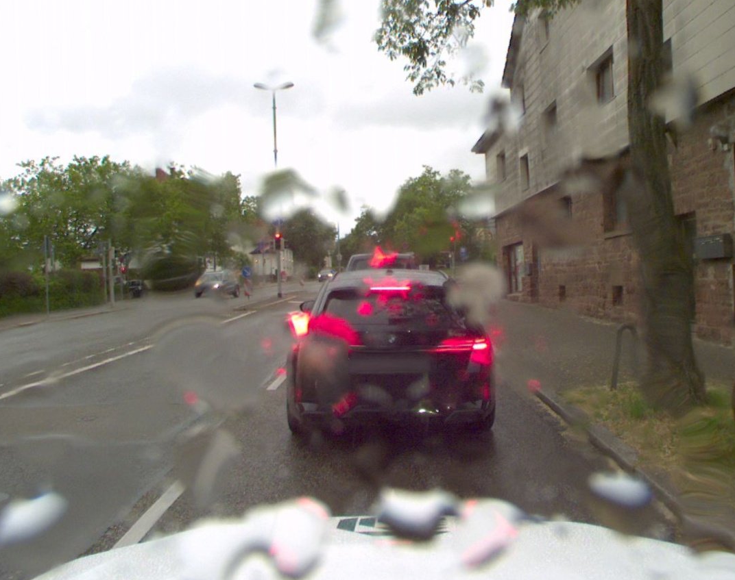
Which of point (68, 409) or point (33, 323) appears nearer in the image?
point (68, 409)

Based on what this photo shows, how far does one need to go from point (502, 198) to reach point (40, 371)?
1757cm

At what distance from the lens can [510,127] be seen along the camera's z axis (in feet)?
73.5

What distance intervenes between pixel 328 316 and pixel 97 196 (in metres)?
53.5

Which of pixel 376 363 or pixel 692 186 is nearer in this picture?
pixel 376 363

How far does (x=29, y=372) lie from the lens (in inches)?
413

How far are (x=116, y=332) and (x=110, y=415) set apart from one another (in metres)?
11.0

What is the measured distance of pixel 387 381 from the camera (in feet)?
17.7

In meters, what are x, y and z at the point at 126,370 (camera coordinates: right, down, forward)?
(-3.66, 1.21, 10.27)

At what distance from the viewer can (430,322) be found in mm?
5529

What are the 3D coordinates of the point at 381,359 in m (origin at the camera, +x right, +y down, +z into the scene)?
(0.12, 0.54, 5.38)

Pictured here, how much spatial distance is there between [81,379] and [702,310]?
949 centimetres

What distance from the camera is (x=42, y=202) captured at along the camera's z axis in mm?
55221

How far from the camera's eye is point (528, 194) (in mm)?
20502

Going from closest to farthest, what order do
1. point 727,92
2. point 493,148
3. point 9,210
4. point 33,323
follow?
1. point 727,92
2. point 33,323
3. point 493,148
4. point 9,210

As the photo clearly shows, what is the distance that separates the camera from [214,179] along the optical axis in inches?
2278

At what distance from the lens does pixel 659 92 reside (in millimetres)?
5800

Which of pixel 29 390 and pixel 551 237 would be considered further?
pixel 551 237

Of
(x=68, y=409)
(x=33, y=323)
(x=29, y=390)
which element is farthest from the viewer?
(x=33, y=323)

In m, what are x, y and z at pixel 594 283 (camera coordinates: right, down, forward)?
(5.34, -0.16, 15.52)

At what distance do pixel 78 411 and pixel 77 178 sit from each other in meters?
53.1

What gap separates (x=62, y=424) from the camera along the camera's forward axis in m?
6.89

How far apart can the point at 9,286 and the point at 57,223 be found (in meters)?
27.6
